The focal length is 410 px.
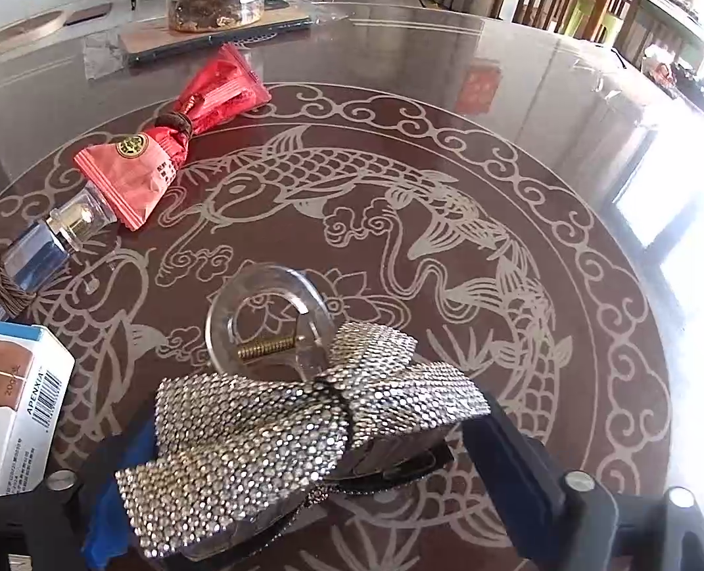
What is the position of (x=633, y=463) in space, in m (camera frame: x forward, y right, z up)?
(0.122, 0.114, -0.070)

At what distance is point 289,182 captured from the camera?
0.178 meters

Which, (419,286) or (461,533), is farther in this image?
(419,286)

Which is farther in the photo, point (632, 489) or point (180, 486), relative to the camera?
point (632, 489)

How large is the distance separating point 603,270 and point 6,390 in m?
0.250

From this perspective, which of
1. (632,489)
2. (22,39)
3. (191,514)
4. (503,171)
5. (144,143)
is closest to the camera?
(191,514)

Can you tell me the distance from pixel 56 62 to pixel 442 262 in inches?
13.92

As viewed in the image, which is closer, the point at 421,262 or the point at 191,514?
the point at 191,514

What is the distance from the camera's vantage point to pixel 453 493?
0.111m

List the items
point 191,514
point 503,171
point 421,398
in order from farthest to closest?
point 503,171 → point 421,398 → point 191,514

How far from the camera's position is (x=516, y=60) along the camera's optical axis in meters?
0.337

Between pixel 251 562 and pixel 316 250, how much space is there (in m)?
0.113

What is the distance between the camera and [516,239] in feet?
0.586

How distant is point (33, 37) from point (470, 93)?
94.51 inches

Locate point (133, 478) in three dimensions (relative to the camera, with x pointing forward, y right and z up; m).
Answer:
(0.063, -0.041, -0.037)

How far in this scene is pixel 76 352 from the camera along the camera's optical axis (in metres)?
0.117

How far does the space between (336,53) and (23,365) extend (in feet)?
0.925

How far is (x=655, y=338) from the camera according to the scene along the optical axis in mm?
160

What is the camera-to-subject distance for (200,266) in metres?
0.145

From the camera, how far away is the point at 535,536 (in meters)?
0.067

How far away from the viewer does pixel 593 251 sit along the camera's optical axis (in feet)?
0.608

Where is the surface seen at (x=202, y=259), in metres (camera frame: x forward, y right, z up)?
(0.148, -0.057, 0.010)
